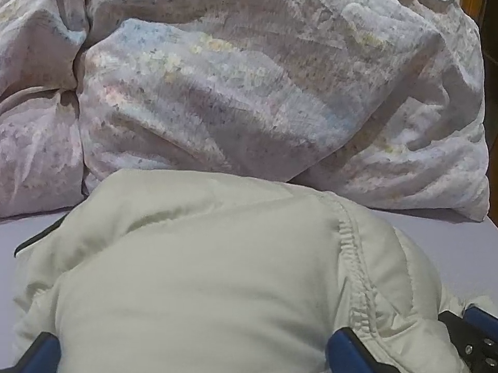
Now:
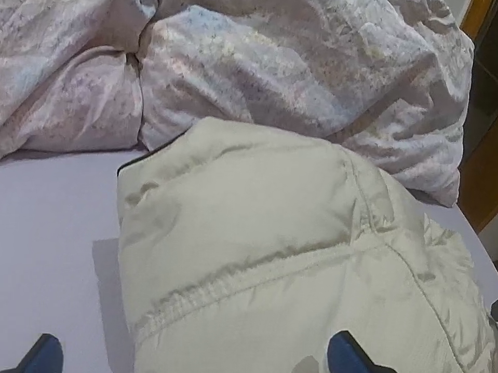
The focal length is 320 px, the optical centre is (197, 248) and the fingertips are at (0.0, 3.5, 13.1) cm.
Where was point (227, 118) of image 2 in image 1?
[183, 155]
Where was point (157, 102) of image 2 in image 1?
[95, 146]
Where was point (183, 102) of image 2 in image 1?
[124, 141]
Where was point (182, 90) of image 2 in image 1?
[121, 126]
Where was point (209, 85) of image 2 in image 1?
[153, 115]
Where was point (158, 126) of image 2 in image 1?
[101, 176]
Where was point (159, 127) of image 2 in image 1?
[102, 177]
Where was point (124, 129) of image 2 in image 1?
[63, 185]
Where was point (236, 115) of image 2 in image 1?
[195, 148]
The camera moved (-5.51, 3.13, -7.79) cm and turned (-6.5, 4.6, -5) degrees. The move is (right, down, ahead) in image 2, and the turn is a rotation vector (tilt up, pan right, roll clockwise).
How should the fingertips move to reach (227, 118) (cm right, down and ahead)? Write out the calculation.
Match in image 1: (183, 155)
Lens distortion: small
Without the rotation = (183, 155) rotated by (6.5, -4.6, 5) degrees = (166, 111)
Disparity in x = 166 - 227 = -61 px
Pixels from centre = 166 - 197 = -31 px
Depth = (focal length × move right - pixels from centre × move ahead) / disparity = (320 × (-5.51) - (-31) × (-7.79)) / (-61) = (-1763.2 - 241.49) / (-61) = -2004.69 / (-61) = 32.9 cm
Right of the camera ≈ 3.3 cm
Down from the camera ≈ -14.1 cm
From the fingertips = (right, down, depth) - fingertips = (3.3, -14.1, 32.9) - (0.0, 3.5, 13.1) = (3.3, -17.6, 19.8) cm
Is that point where the fingertips would close? no
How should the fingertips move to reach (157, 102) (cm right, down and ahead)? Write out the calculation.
Match in image 1: (95, 146)
Lens distortion: large, but it has little effect on this depth
Without the rotation = (95, 146) rotated by (6.5, -4.6, 5) degrees = (72, 90)
Disparity in x = 72 - 157 = -85 px
Pixels from centre = 72 - 197 = -125 px
Depth = (focal length × move right - pixels from centre × move ahead) / disparity = (320 × (-5.51) - (-125) × (-7.79)) / (-85) = (-1763.2 - 973.75) / (-85) = -2736.95 / (-85) = 32.2 cm
Right of the camera ≈ -4.4 cm
Down from the camera ≈ -15.8 cm
From the fingertips = (right, down, depth) - fingertips = (-4.4, -15.8, 32.2) - (0.0, 3.5, 13.1) = (-4.4, -19.3, 19.1) cm
Is that point where the fingertips would close? no
